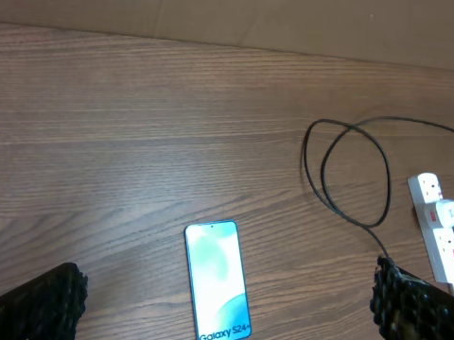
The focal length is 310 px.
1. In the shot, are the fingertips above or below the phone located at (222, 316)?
The fingertips appear above the phone located at (222, 316) in the shot.
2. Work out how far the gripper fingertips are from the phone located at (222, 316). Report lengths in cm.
35.1 cm away.
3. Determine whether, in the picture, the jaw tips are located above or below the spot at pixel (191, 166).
In the picture, the jaw tips are below the spot at pixel (191, 166).
